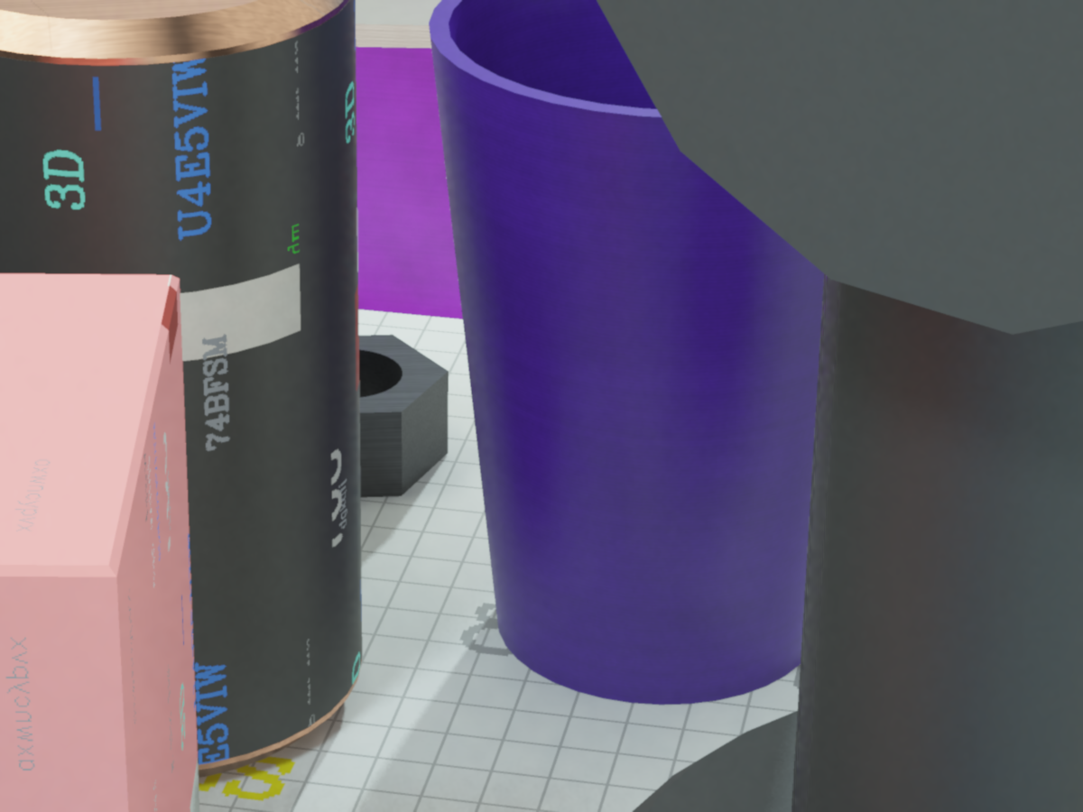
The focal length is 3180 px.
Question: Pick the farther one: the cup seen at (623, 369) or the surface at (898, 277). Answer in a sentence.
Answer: The cup seen at (623, 369) is the farther one.

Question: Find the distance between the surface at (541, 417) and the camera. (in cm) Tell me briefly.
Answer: About 48.4 centimetres.

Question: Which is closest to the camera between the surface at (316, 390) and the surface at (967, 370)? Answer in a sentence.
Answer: It looks like the surface at (967, 370) is nearer.

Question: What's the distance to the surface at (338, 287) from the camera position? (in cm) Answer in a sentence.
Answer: It's roughly 46.5 centimetres from the lens.

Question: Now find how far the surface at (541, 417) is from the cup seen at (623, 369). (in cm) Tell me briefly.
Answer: Looks like 1.8 centimetres.

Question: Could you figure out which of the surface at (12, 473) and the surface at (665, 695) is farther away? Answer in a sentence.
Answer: The surface at (665, 695), it's more distant.

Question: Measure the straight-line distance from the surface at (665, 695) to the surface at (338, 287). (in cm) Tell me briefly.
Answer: Just about 8.9 centimetres.

